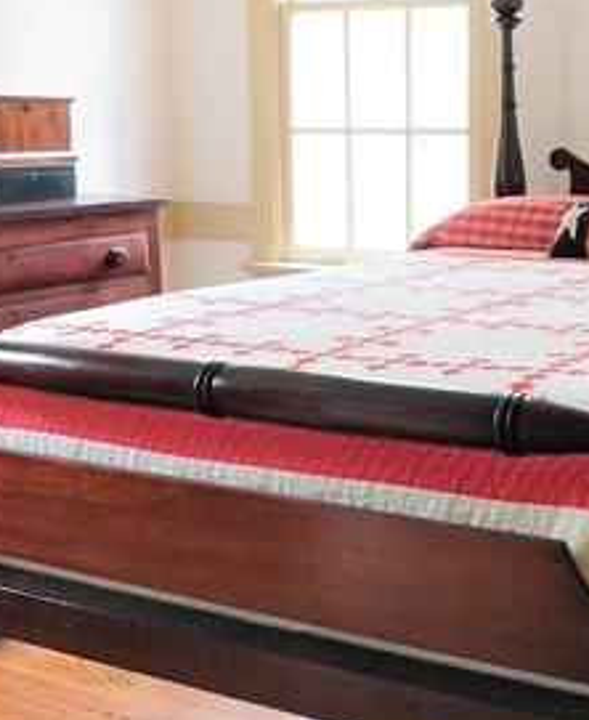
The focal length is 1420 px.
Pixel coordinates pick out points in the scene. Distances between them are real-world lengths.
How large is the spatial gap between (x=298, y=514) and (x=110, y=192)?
2.89 metres

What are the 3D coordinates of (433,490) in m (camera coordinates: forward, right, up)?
(1.53, 0.15, -0.14)

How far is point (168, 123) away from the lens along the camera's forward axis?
4.62m

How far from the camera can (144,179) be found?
453cm

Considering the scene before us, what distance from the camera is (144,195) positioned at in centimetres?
453

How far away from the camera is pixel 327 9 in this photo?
4341mm

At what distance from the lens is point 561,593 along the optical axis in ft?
4.68

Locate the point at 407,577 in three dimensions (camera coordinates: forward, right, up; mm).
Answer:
(1545, 123, -238)

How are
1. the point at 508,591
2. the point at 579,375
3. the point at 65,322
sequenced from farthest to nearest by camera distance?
the point at 65,322 → the point at 579,375 → the point at 508,591

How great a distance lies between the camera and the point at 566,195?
3.83 meters

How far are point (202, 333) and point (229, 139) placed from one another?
253 centimetres

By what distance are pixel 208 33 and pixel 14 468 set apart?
9.35ft

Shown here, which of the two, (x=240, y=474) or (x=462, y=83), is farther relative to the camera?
(x=462, y=83)

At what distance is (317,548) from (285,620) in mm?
123

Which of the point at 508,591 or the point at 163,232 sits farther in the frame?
the point at 163,232

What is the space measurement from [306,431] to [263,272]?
2809mm

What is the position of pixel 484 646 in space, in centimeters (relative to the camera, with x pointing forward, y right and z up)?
(149, 20, -31)

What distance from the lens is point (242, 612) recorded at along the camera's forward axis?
1738 mm

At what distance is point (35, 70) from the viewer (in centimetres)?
410

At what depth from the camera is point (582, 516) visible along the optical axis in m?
1.43

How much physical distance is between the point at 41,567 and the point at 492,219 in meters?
1.85

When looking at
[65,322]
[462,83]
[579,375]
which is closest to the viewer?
[579,375]

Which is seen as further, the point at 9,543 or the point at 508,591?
the point at 9,543
